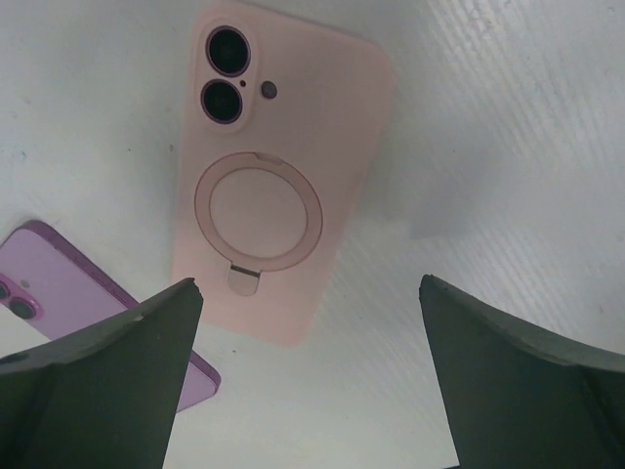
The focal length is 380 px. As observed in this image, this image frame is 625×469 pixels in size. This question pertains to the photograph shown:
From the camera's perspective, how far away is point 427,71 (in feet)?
0.444

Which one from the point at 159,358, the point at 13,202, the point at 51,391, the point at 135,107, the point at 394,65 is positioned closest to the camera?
the point at 51,391

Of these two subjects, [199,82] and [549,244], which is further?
[549,244]

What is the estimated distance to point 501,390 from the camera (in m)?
0.087

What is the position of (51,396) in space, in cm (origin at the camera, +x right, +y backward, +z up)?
(-4.5, -6.4, -2.7)

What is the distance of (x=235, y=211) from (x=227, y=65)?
2.29 inches

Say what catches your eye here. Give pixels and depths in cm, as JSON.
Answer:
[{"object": "pink case", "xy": [284, 176], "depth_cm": 15.3}]

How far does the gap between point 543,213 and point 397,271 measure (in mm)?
65

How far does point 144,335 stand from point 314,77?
9.9 cm

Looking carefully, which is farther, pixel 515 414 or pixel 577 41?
pixel 577 41

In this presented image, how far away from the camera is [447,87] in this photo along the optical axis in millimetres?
137

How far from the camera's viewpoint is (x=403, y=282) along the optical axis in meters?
0.183

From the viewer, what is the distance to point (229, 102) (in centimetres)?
14.2

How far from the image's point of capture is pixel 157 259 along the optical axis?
0.199 metres

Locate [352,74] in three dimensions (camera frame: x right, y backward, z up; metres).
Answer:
(0.013, -0.130, 0.056)

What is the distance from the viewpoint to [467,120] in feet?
0.465

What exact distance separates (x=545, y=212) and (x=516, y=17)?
7.5cm

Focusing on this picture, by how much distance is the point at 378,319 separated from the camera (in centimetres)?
19.6
